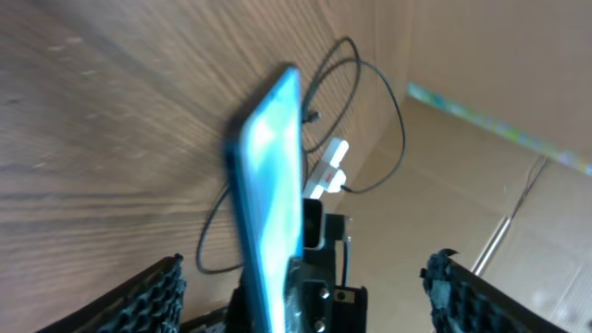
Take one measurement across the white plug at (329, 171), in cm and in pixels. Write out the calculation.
Actual size ~ 6.7 cm
Edges: (317, 164), (345, 181)
Size in pixels = sqrt((345 - 317)**2 + (181 - 164)**2) = 33 px
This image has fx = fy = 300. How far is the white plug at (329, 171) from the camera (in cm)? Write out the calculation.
Distance = focal length * actual size / size in pixels = 300 * 6.7 / 33 = 60.9 cm
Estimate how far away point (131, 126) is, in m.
0.23
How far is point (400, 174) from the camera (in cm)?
99.3
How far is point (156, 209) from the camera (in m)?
0.29
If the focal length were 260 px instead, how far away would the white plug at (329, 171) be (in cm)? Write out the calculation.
Distance = focal length * actual size / size in pixels = 260 * 6.7 / 33 = 52.8 cm
